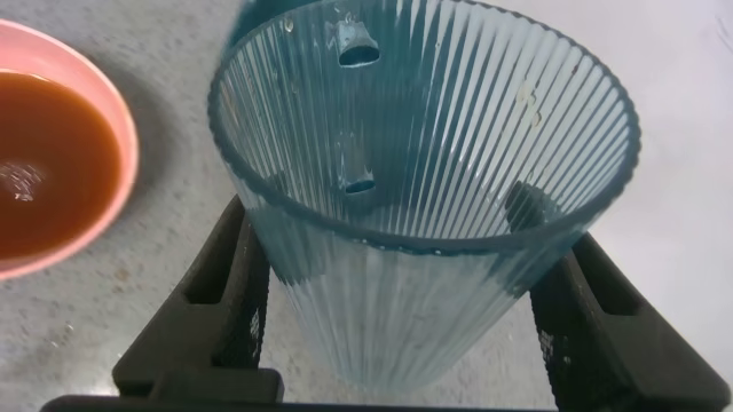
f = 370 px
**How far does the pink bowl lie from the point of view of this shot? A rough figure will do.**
220 mm

